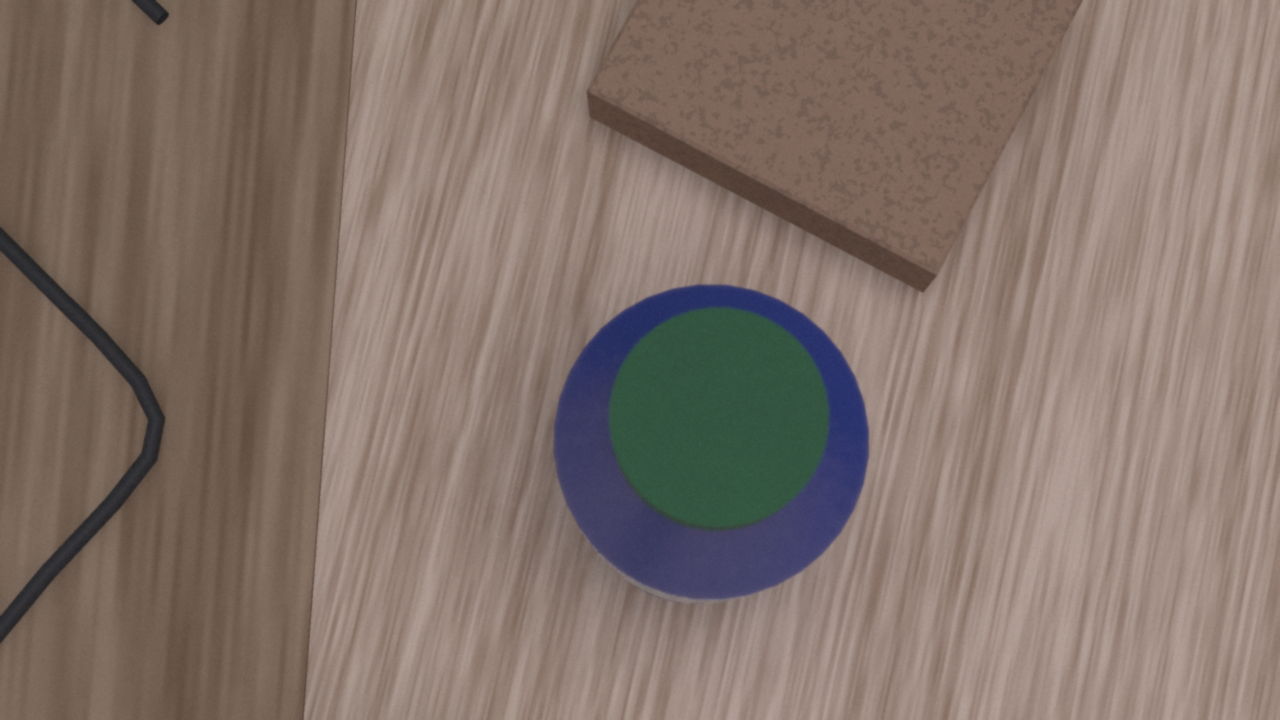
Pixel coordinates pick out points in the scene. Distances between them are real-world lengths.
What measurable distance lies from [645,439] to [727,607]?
123mm

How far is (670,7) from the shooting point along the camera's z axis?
1.283 ft

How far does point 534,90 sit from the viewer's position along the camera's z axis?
1.351 ft

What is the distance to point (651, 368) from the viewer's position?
11.16 inches

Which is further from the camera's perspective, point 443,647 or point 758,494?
point 443,647

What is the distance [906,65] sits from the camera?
0.39 m

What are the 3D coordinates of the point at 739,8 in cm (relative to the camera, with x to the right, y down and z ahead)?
(1.9, -6.6, 39.1)

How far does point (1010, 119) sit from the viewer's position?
0.39 m

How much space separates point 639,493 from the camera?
0.929ft

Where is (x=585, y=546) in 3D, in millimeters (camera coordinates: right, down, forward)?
(-10, 36, 400)

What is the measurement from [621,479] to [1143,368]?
0.15 metres

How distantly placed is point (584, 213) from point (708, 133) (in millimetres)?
34

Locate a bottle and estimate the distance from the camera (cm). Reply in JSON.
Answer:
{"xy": [710, 443], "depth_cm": 28.2}

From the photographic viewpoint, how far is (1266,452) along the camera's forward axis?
402mm

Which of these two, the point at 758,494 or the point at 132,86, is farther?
the point at 132,86

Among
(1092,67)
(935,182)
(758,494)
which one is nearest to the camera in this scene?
(758,494)

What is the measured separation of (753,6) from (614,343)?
0.10 metres

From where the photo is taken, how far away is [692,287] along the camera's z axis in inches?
12.64
